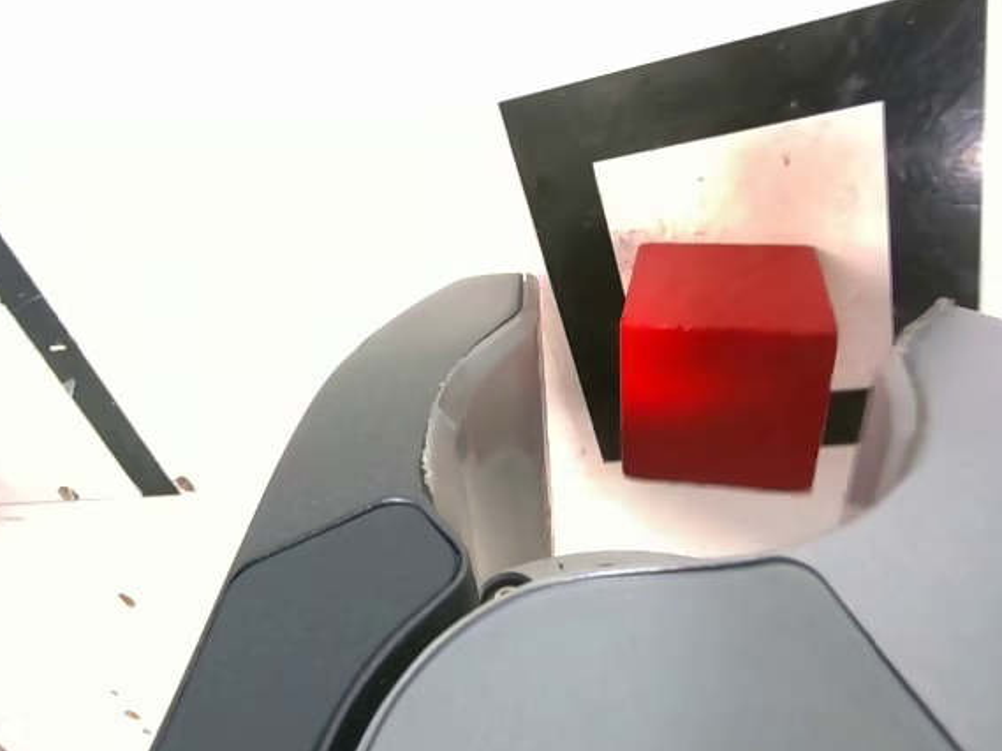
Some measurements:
Input: For the solid red cube at (726, 328) and the narrow black strip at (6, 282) to be equally far from the camera by moving only the narrow black strip, should the narrow black strip go away from the camera or toward the camera?
Output: toward the camera
Input: If a grasp were aimed at the exact centre of this view, on which side of the gripper would the solid red cube at (726, 328) be, right or left?
Output: right
Input: If a marble started at the solid red cube at (726, 328) and rolled straight toward the left edge of the photo, would it cross the photo's centre line?
Output: yes
Input: To look directly at the narrow black strip, should a person facing the camera head-on turn right or left?
Output: right
Input: After a left-right mirror of this image, would the narrow black strip sit in the left or right half?
Output: right
